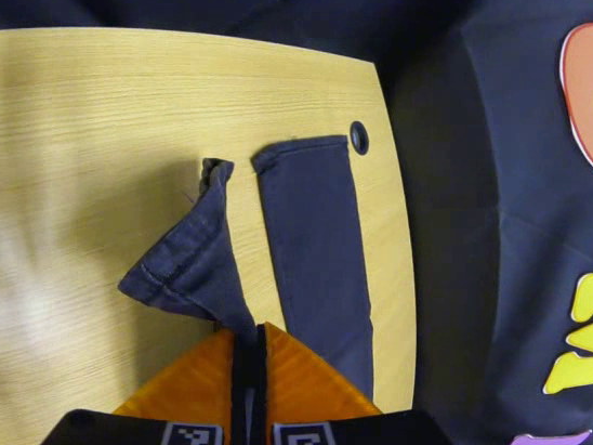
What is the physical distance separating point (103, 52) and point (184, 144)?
0.110m

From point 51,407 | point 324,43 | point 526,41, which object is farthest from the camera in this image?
point 324,43

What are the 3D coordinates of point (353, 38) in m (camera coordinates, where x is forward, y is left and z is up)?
(0.595, -0.125, 0.410)

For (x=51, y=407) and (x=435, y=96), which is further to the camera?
(x=435, y=96)

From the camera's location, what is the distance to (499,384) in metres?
0.581

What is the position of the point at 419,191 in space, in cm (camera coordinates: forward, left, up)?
(61.8, -23.1, 6.2)

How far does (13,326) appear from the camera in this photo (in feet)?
0.509

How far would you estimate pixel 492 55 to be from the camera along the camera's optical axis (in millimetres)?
412

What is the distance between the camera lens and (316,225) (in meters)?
0.390

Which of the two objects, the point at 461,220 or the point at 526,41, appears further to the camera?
the point at 461,220

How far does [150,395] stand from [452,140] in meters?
0.575

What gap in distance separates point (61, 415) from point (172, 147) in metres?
0.254

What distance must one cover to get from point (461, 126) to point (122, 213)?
512 millimetres

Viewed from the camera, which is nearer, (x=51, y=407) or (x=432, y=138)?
(x=51, y=407)

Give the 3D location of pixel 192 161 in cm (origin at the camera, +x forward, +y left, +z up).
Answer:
(26.9, 8.5, 5.6)

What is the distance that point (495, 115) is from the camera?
0.448 metres

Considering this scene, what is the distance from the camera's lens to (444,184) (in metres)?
0.569

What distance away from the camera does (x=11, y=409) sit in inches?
5.52

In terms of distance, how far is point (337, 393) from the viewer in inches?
3.75

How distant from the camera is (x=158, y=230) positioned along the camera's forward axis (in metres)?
0.244

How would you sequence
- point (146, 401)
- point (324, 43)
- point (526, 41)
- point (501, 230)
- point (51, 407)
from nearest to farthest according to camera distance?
point (146, 401), point (51, 407), point (526, 41), point (501, 230), point (324, 43)

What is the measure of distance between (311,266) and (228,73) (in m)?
0.248

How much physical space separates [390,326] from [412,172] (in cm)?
31.9
